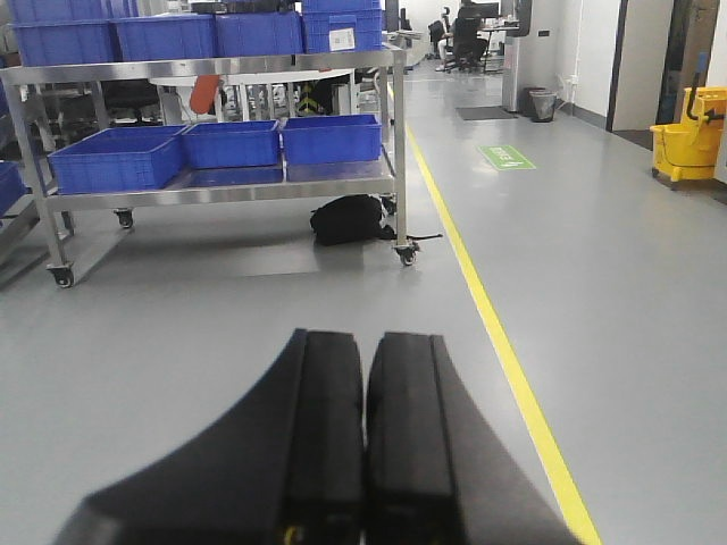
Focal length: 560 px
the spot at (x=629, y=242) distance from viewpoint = 8.1 feet
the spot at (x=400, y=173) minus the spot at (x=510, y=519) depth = 7.0 feet
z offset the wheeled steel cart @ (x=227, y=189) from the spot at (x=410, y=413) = 6.9 feet
